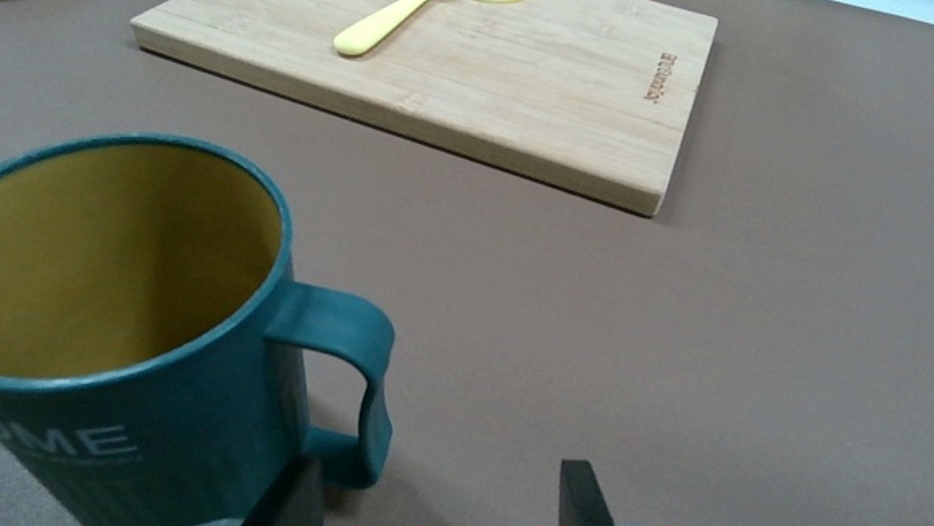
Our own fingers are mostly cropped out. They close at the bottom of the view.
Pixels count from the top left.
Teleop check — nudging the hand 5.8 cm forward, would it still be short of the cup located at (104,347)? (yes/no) No.
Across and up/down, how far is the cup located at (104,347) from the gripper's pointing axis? The gripper should go 10.9 cm left and 3.6 cm up.
